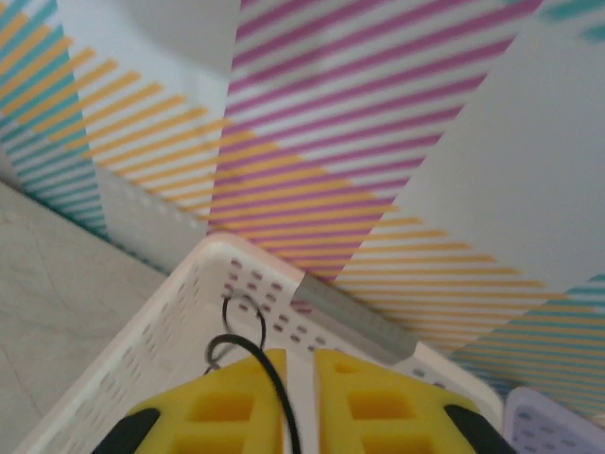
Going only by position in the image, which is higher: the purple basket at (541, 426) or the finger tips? the finger tips
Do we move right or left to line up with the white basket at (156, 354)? left
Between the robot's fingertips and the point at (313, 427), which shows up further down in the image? the point at (313, 427)
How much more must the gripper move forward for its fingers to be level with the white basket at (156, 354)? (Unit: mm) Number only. 111
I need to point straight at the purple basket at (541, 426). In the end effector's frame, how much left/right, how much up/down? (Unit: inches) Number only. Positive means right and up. [5.9, -5.4]
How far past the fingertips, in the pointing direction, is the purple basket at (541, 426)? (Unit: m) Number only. 0.082
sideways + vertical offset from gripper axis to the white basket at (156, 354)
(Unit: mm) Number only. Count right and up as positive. [-92, -106]
